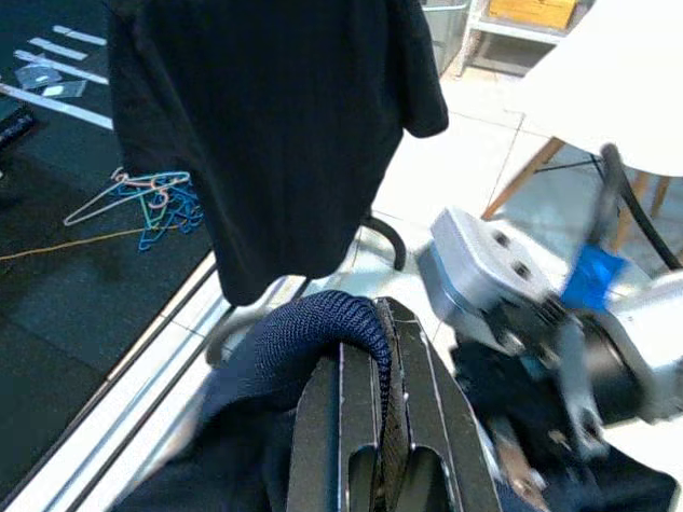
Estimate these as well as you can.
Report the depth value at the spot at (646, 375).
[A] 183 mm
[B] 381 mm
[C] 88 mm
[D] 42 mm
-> A
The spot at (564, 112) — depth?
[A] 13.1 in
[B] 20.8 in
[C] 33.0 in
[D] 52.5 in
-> C
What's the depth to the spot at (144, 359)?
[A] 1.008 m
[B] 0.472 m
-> A
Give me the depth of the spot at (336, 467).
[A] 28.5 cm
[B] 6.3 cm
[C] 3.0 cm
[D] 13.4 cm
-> B
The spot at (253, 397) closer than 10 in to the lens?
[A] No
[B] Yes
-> B
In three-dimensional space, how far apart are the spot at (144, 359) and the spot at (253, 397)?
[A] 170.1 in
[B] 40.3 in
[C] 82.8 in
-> B
